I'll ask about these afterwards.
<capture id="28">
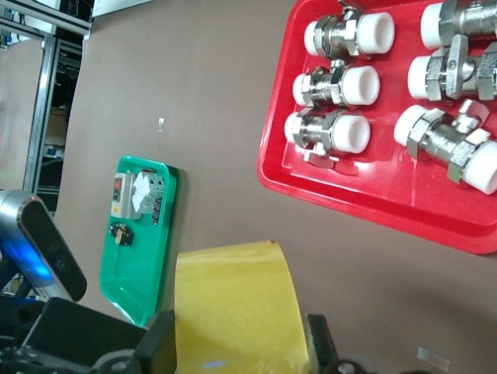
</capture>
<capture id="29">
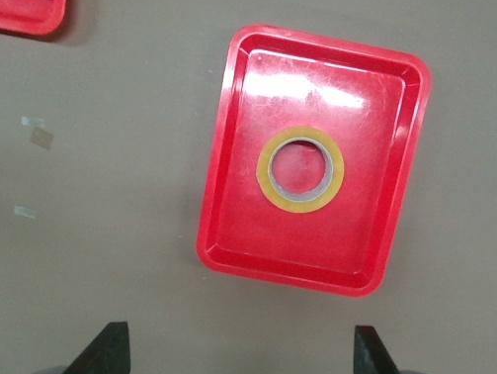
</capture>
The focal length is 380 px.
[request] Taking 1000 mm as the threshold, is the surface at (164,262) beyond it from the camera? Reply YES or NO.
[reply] NO.
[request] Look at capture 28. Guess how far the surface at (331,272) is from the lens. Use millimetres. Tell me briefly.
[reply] The depth of the surface at (331,272) is 451 mm.
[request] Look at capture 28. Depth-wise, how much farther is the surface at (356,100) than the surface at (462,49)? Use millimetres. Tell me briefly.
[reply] The surface at (356,100) sits deeper in the scene than the surface at (462,49), by 112 mm.
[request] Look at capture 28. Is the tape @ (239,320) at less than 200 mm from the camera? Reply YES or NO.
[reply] YES.
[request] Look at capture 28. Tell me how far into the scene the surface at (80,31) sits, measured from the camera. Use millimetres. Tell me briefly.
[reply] The camera sees the surface at (80,31) at a depth of 1276 mm.
